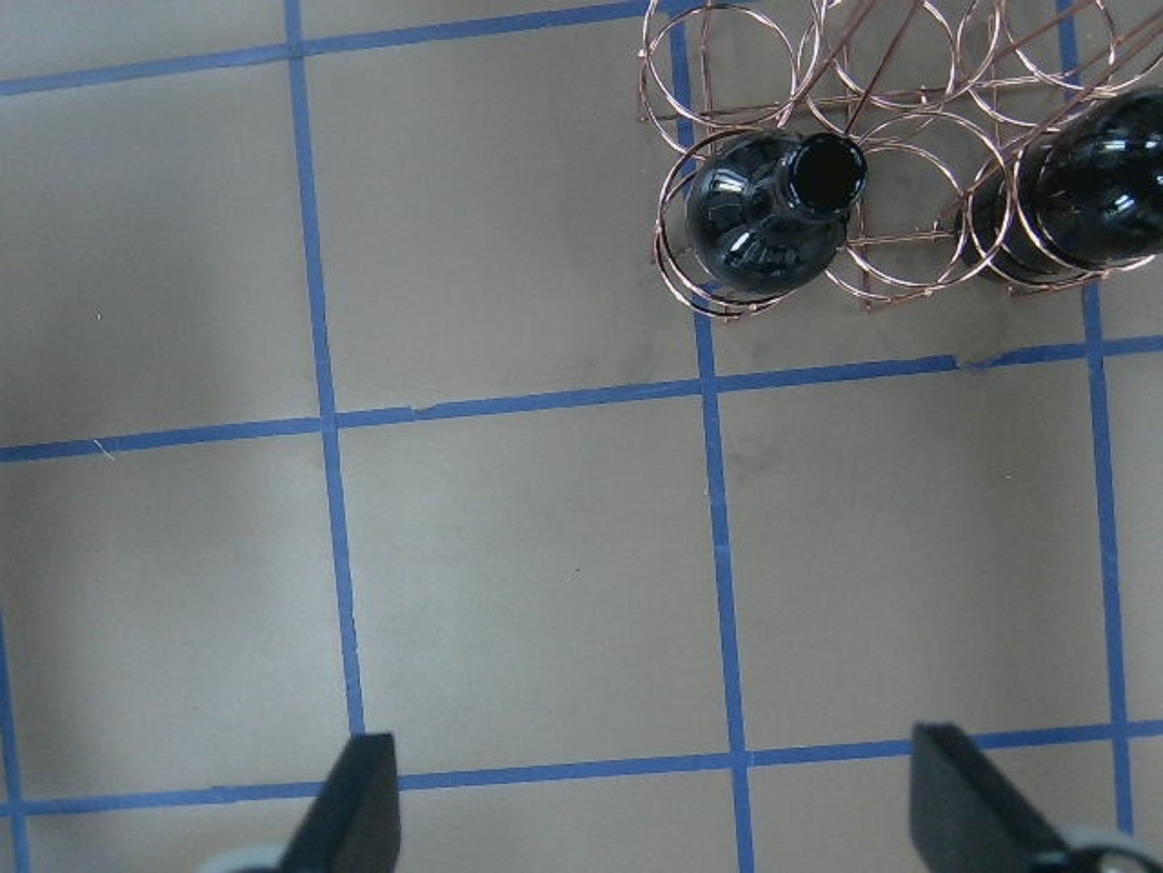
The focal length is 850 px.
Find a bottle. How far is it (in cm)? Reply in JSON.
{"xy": [756, 213], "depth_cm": 34.3}
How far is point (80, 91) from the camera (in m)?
0.542
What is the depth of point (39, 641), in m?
0.559
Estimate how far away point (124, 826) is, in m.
0.561
